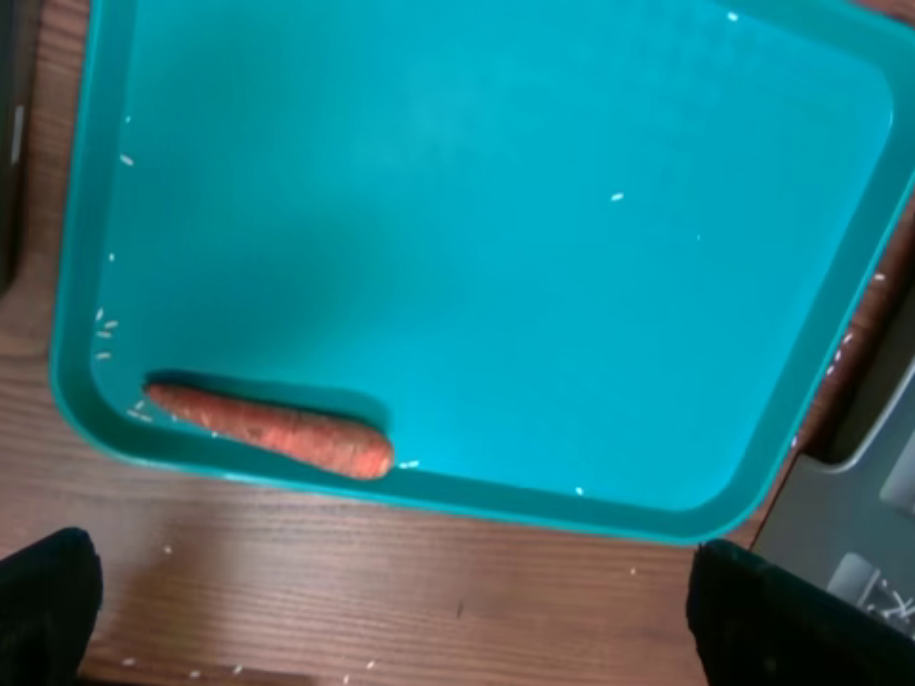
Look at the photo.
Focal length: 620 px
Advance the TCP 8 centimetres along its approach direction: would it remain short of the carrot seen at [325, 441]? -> Yes.
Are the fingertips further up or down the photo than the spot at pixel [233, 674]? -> Up.
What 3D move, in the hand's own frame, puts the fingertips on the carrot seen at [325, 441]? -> Left by 3.5 centimetres, down by 10.8 centimetres, forward by 18.6 centimetres.
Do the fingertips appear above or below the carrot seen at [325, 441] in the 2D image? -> Below.
